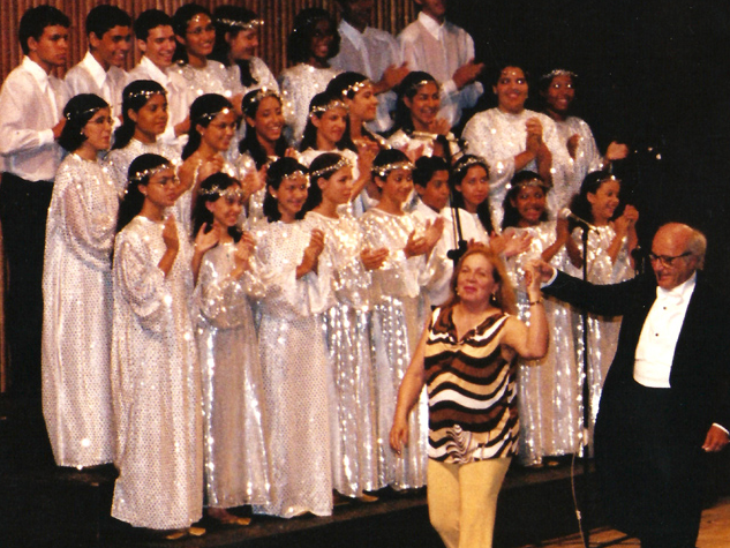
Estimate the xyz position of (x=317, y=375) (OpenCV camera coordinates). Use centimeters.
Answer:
(-21, 46, 1476)

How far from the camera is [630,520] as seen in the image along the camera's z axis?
11919 millimetres

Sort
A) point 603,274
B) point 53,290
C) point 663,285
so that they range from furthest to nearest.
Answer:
point 603,274, point 53,290, point 663,285

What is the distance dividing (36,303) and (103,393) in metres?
1.02

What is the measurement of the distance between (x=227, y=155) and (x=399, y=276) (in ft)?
3.43

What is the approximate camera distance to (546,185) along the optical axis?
670 inches

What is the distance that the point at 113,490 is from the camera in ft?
45.3

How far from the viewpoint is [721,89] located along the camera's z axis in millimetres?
18639

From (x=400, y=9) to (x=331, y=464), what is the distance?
6.88 meters

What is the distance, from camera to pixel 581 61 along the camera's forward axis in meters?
19.9

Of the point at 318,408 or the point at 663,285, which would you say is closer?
the point at 663,285

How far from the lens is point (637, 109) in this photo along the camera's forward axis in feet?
63.5

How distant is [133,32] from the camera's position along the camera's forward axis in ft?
58.3

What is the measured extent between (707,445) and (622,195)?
7.58 m

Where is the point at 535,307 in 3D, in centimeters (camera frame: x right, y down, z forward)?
(64, 13, 1223)

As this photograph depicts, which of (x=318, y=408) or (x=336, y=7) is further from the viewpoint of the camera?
(x=336, y=7)

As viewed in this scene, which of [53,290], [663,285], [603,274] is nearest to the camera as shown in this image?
[663,285]

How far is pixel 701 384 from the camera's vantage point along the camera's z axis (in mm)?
11968

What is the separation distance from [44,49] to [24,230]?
2.82 ft

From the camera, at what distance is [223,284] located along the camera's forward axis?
46.5 feet

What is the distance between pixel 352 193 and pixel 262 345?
41.5 inches

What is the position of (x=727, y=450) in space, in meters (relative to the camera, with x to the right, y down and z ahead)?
(2.06, 1.01, 18.61)

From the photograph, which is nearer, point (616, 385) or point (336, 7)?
point (616, 385)
